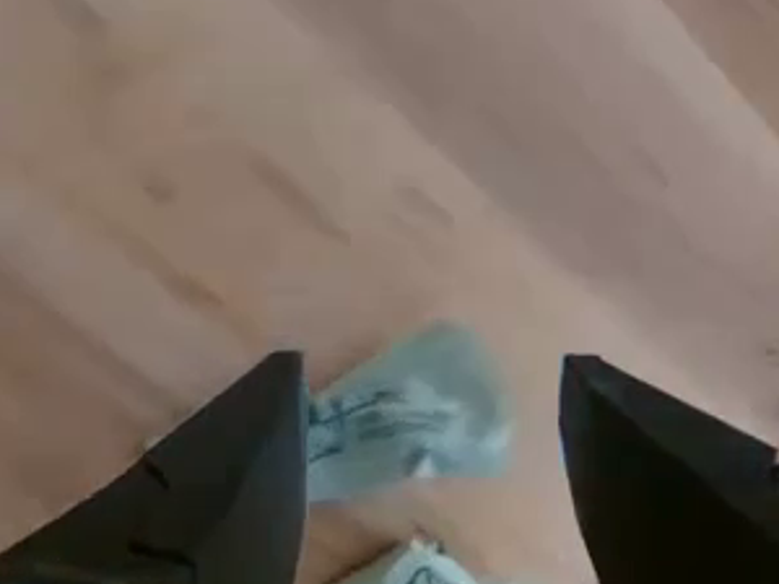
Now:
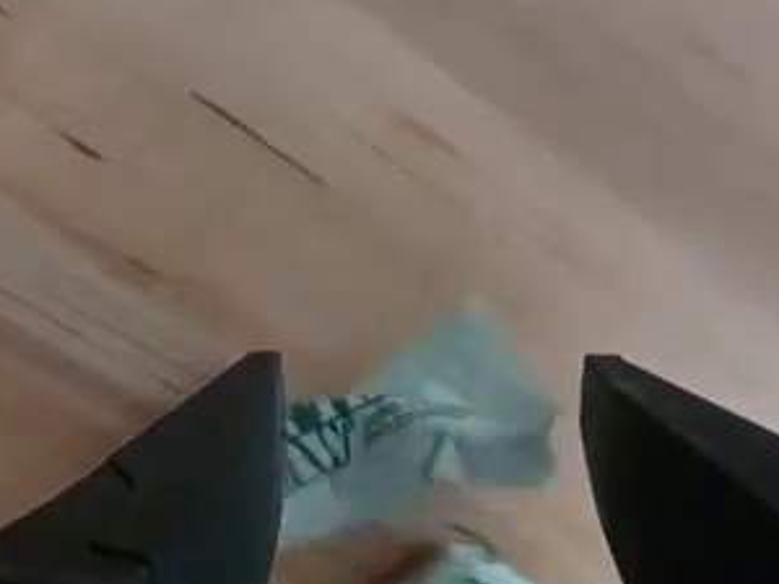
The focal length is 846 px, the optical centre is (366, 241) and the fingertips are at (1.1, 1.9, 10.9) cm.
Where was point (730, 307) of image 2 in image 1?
[647, 357]
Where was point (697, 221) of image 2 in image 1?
[625, 286]
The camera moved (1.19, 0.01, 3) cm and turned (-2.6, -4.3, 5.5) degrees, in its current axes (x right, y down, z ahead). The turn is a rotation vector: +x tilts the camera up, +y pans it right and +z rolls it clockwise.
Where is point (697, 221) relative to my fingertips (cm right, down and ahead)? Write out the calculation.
In image 1: (625, 286)
Lens distortion: small
With the camera's turn undone = (625, 286) rotated by (2.6, 4.3, -5.5) degrees = (697, 220)
Parallax in y = 220 - 221 = -1 px, too small to triangulate
Depth ~ 12.7 cm
Right of the camera = (x - centre x) * depth / focal length = (697 - 366) * 12.7 / 846 = 5.0 cm
Down from the camera = (y - centre y) * depth / focal length = (221 - 241) * 12.7 / 846 = -0.3 cm
From the fingertips = (right, down, depth) - fingertips = (5.0, -0.3, 12.7) - (1.1, 1.9, 10.9) = (3.9, -2.2, 1.8) cm
Between the fingers? no
